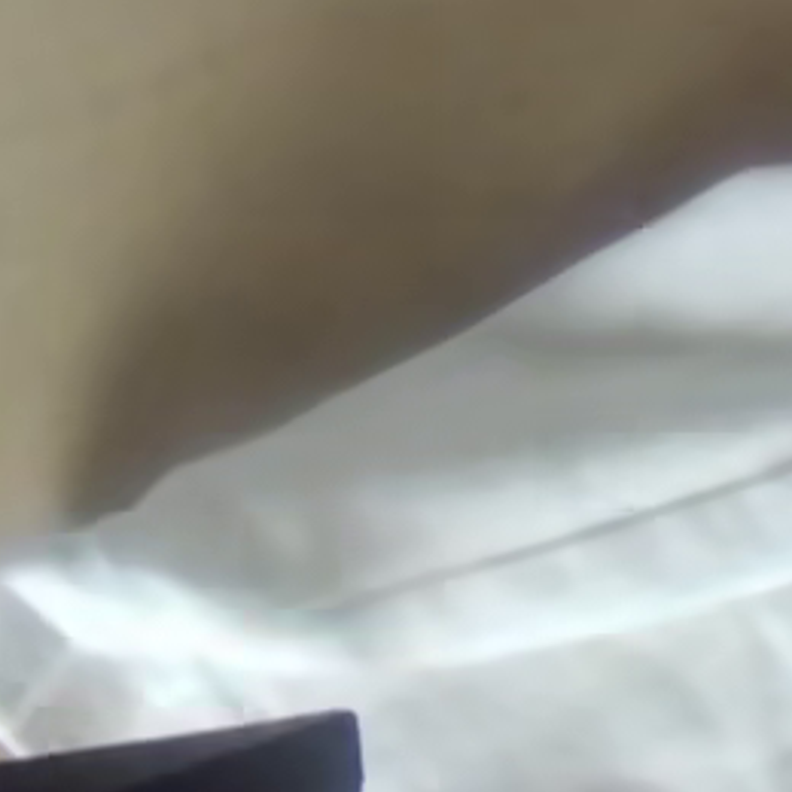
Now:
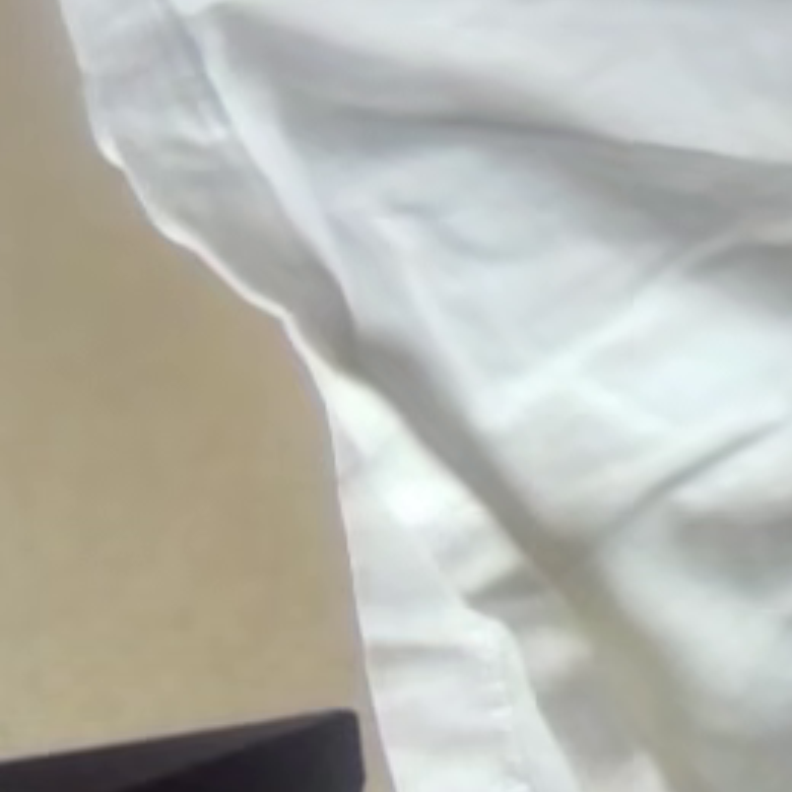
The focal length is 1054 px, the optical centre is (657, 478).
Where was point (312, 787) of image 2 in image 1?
on the gripper
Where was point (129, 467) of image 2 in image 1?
out of view
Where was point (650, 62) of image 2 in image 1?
out of view
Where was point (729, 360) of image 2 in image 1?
out of view
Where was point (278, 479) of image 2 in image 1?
out of view
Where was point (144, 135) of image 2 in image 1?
out of view
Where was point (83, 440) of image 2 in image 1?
out of view
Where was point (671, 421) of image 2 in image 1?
out of view
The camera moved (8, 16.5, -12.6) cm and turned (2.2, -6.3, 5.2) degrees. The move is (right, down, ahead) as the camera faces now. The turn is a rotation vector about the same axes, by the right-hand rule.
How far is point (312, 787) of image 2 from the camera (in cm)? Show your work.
In image 1: it moves with the camera, so can't triangulate
Depth by eye ≈ 9.9 cm
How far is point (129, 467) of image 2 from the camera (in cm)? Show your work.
In image 1: out of view, so can't triangulate
Depth by eye ≈ 23.3 cm
